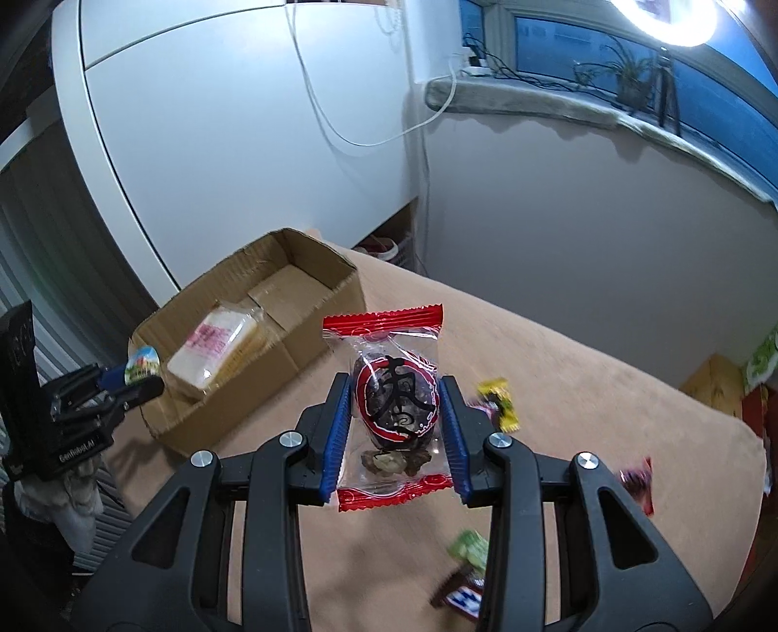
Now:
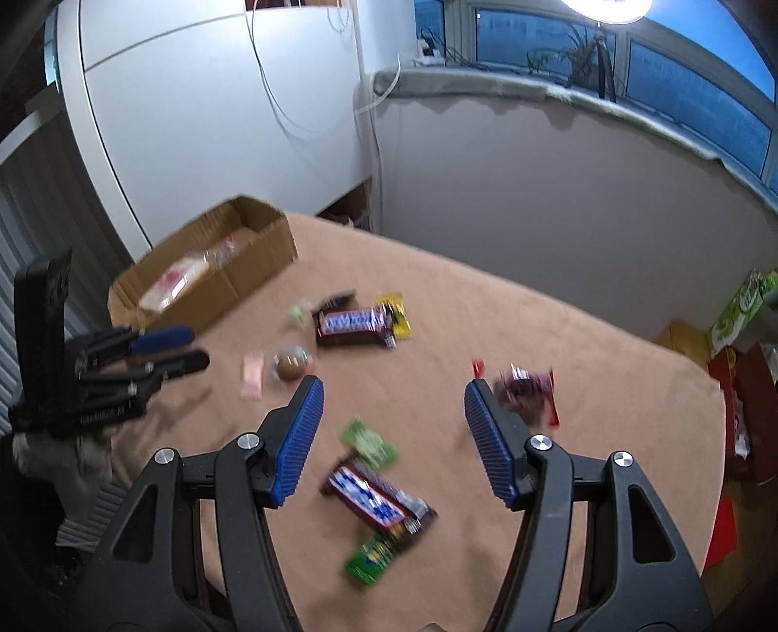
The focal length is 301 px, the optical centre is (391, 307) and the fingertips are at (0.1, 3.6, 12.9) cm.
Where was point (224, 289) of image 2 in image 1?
[283, 362]
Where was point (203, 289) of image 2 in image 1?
[258, 365]
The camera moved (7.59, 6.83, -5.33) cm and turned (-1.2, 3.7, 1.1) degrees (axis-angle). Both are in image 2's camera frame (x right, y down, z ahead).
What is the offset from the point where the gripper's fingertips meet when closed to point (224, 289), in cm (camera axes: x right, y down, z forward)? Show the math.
Match in image 1: (283, 362)
Lens distortion: too large to triangulate
Depth by eye ≈ 30.4 cm
Right of the camera ≈ -19.0 cm
Down from the camera ≈ -2.1 cm
From the fingertips = (right, down, depth) - fingertips = (-19.0, -2.1, 30.4) - (0.1, 3.6, 12.9) = (-19.1, -5.7, 17.5) cm
If I closed now, would that point be between the fingertips? no
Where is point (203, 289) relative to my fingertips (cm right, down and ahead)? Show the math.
Match in image 1: (258, 365)
Lens distortion: too large to triangulate
Depth by eye ≈ 27.7 cm
Right of the camera ≈ -20.3 cm
Down from the camera ≈ -2.0 cm
From the fingertips = (right, down, depth) - fingertips = (-20.3, -2.0, 27.7) - (0.1, 3.6, 12.9) = (-20.4, -5.6, 14.8) cm
If I closed now, would that point be between the fingertips? no
